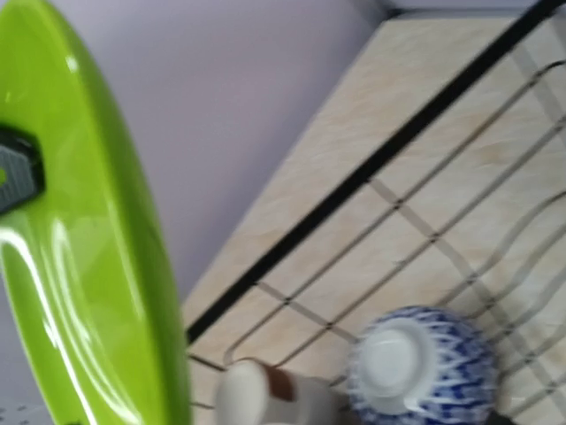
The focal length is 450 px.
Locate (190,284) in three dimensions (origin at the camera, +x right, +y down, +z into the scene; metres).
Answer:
(-0.147, 0.120, 0.742)

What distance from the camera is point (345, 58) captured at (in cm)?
75.9

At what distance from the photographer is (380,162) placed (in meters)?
0.303

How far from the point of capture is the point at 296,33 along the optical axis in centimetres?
70.5

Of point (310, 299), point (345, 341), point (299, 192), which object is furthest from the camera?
point (299, 192)

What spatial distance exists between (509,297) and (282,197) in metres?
0.378

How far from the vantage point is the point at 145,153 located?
65.1 cm

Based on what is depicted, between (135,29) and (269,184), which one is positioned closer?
(135,29)

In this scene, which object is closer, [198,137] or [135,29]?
[135,29]

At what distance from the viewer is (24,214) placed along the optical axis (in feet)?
0.517

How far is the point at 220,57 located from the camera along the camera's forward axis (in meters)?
0.662

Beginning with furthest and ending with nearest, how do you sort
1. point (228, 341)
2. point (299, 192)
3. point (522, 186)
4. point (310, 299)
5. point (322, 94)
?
point (322, 94)
point (299, 192)
point (228, 341)
point (310, 299)
point (522, 186)

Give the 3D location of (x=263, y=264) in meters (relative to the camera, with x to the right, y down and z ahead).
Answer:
(-0.012, 0.039, 0.339)

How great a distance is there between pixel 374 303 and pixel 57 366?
1.071 ft

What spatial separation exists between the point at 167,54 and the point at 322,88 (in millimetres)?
270

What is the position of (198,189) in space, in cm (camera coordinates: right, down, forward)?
(-12.6, -3.6, 70.5)

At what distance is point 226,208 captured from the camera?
73.5cm

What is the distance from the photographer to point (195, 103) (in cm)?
66.3

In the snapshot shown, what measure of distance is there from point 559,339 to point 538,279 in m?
0.053

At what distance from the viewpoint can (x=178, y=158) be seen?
0.676 meters

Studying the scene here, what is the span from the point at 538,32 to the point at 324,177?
31.9 centimetres

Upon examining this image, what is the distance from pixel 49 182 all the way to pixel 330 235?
413 millimetres

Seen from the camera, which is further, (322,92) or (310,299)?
(322,92)
